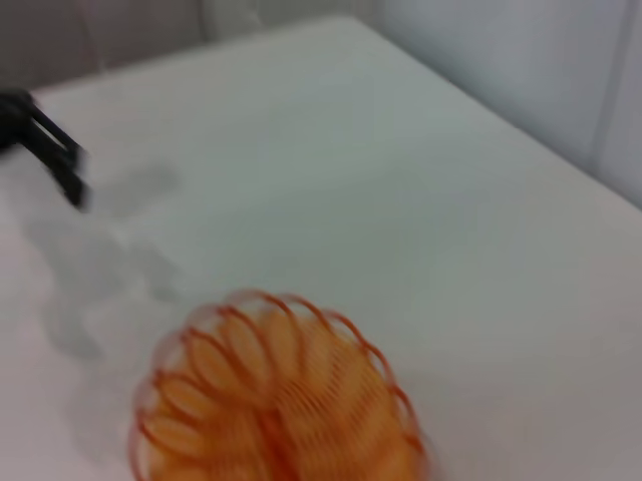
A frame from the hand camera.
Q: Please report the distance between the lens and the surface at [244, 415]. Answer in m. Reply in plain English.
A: The camera sees the surface at [244, 415] at a depth of 0.350 metres.
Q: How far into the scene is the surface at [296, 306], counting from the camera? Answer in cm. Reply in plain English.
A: The depth of the surface at [296, 306] is 43.9 centimetres.
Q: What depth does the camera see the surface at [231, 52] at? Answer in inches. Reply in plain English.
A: The surface at [231, 52] has a depth from the camera of 29.6 inches.
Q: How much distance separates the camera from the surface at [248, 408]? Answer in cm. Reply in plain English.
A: The depth of the surface at [248, 408] is 35.3 centimetres.
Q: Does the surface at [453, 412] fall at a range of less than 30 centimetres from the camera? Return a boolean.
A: False
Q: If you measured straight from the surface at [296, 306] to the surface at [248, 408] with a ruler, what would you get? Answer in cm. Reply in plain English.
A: The 3D distance between the surface at [296, 306] and the surface at [248, 408] comes to 10.2 centimetres.
